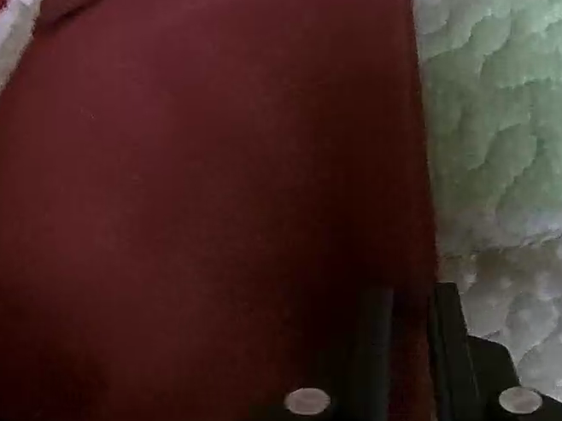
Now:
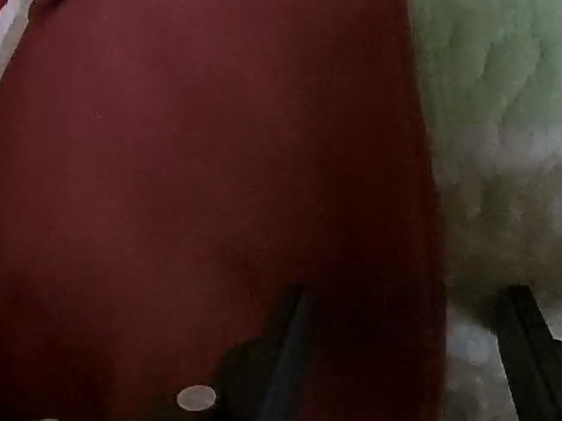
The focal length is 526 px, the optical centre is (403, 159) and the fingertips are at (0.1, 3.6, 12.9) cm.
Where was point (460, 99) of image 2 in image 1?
[464, 179]
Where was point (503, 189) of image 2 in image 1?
[496, 262]
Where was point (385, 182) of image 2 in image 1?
[394, 247]
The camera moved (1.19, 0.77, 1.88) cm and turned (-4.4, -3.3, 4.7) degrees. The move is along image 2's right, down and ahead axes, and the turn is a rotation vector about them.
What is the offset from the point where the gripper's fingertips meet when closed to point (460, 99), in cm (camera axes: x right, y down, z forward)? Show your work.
In image 1: (464, 179)
Lens distortion: small
Without the rotation = (464, 179) rotated by (4.4, 3.3, -4.7) degrees = (495, 132)
Shift in x = 495 - 460 = 35 px
Pixels from centre = 495 - 403 = 92 px
Depth = (focal length × move right - pixels from centre × move ahead) / shift = (526 × 1.19 - 92 × 1.88) / 35 = (625.94 - 172.96) / 35 = 452.98 / 35 = 12.9 cm
Right of the camera = (x - centre x) × depth / focal length = (460 - 403) × 12.9 / 526 = 1.4 cm
Down from the camera = (y - centre y) × depth / focal length = (99 - 159) × 12.9 / 526 = -1.5 cm
Offset = (right, down, depth) - fingertips = (1.4, -1.5, 12.9) - (0.1, 3.6, 12.9) = (1.3, -5.1, 0.0) cm
Would the fingertips close on that exact spot? no
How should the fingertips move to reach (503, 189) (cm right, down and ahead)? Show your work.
In image 1: (496, 262)
Lens distortion: small
Without the rotation = (496, 262) rotated by (4.4, 3.3, -4.7) degrees = (533, 212)
Shift in x = 533 - 503 = 30 px
Pixels from centre = 533 - 403 = 130 px
Depth = (focal length × move right - pixels from centre × move ahead) / shift = (526 × 1.19 - 130 × 1.88) / 30 = (625.94 - 244.4) / 30 = 381.54 / 30 = 12.7 cm
Right of the camera = (x - centre x) × depth / focal length = (503 - 403) × 12.7 / 526 = 2.4 cm
Down from the camera = (y - centre y) × depth / focal length = (189 - 159) × 12.7 / 526 = 0.7 cm
Offset = (right, down, depth) - fingertips = (2.4, 0.7, 12.7) - (0.1, 3.6, 12.9) = (2.3, -2.9, -0.2) cm
Would the fingertips close on that exact spot? no
